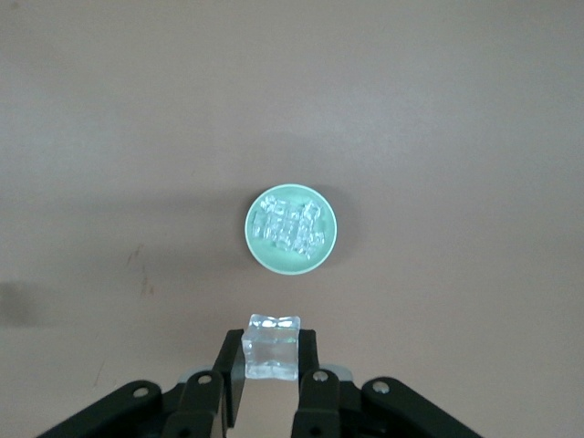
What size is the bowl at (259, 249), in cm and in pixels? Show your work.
Physical size: about 13.6 cm
Edges: (291, 183), (291, 275)
Size in pixels = 275 - 183 = 92 px
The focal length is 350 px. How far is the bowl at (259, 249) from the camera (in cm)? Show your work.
Depth = focal length * physical size / size in pixels = 350 * 13.6 / 92 = 51.7 cm
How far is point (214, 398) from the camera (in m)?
0.107
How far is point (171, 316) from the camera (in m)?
0.603
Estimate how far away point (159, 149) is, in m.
0.554
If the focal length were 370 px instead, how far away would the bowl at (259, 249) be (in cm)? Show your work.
Depth = focal length * physical size / size in pixels = 370 * 13.6 / 92 = 54.7 cm
